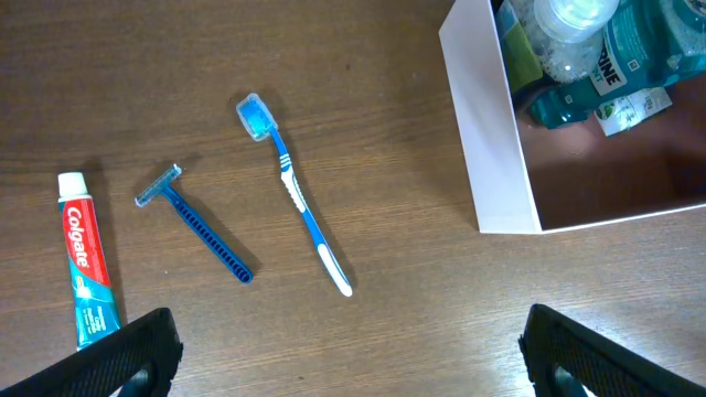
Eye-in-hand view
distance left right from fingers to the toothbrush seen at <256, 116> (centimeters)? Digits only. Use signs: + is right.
-8.3
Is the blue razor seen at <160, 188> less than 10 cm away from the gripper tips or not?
no
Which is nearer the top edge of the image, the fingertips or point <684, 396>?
the fingertips
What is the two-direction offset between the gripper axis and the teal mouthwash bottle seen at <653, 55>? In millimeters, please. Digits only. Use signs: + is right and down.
(176, -56)
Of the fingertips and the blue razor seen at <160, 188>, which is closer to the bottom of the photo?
the fingertips
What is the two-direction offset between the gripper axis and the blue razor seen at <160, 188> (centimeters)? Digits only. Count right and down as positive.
(-16.0, 4.9)
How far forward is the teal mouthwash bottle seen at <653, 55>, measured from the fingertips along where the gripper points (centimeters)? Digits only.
15.4
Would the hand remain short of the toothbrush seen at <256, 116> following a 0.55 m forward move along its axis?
no
